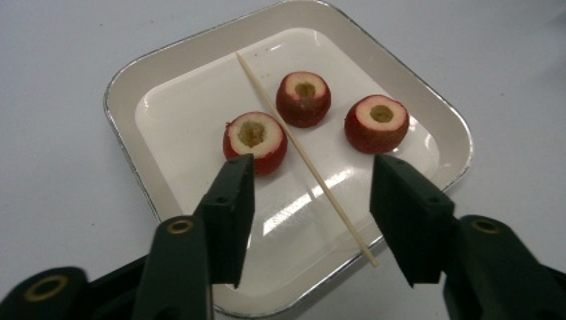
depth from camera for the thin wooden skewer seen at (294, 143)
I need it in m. 0.156
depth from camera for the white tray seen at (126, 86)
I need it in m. 0.158
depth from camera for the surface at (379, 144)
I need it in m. 0.142
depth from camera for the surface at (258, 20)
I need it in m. 0.185
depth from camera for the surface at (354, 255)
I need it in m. 0.114
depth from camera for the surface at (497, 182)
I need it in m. 0.152
